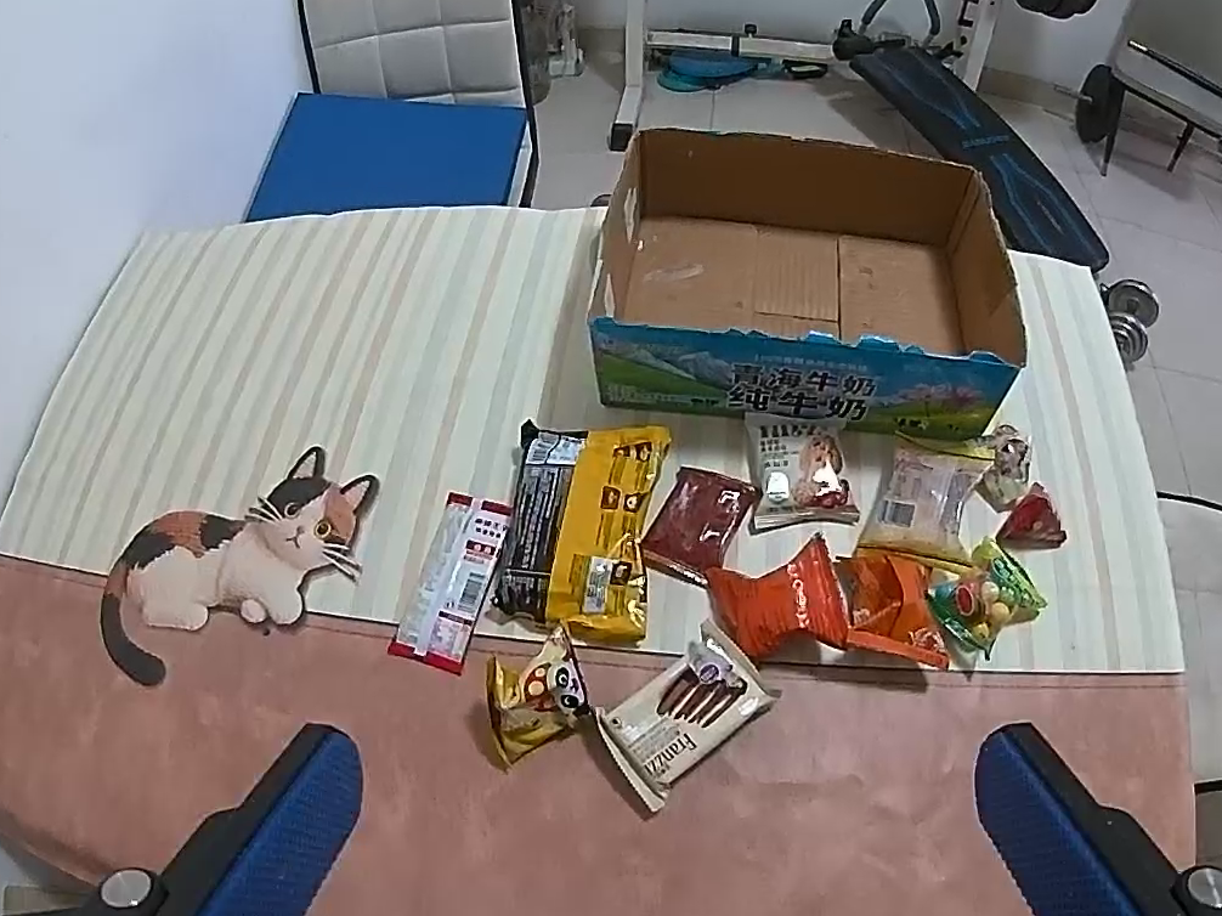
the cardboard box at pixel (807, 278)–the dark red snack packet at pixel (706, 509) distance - 276 millimeters
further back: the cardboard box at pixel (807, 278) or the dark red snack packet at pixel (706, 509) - The cardboard box
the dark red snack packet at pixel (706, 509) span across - 60 millimeters
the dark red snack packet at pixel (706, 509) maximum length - 92 millimeters
